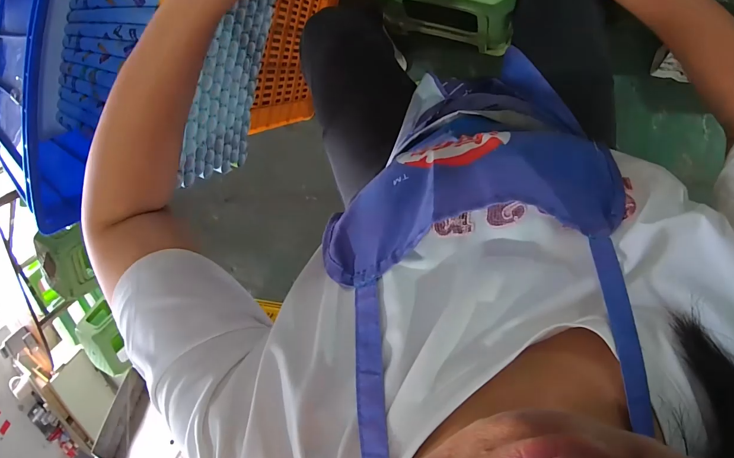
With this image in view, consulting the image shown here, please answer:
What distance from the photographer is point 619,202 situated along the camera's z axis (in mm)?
195

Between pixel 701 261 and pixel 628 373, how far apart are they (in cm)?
7.8

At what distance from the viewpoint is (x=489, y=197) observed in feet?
0.64

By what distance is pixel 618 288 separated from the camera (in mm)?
166

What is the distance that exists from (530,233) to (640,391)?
12.5 centimetres

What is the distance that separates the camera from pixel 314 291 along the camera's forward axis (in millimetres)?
230

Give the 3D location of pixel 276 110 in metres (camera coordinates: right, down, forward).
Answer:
(-0.255, -0.316, 0.943)

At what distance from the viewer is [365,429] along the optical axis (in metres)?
0.17

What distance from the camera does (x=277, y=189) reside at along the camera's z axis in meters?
1.32

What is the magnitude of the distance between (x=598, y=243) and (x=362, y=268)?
14.8 centimetres

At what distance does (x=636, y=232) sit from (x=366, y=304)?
0.17 m

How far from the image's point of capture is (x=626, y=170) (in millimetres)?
218

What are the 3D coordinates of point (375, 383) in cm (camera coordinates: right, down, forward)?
(0.2, 8.1, 18.0)

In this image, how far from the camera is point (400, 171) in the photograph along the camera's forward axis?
27.5cm

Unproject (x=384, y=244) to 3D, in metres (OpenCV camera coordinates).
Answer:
(0.011, 0.010, 0.233)

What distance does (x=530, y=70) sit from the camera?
47.3cm
